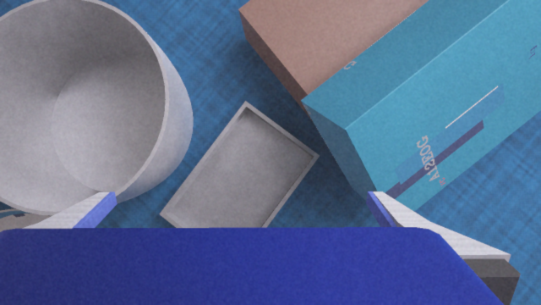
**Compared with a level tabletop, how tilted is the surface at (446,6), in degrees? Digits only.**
51

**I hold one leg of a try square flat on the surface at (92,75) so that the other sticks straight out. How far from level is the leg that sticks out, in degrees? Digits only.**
90

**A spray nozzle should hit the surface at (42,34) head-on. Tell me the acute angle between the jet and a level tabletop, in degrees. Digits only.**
2

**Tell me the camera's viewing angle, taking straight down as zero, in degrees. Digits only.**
5

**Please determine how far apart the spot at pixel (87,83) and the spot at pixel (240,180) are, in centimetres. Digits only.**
14.9

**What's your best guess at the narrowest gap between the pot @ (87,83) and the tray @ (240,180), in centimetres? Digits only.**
1.2

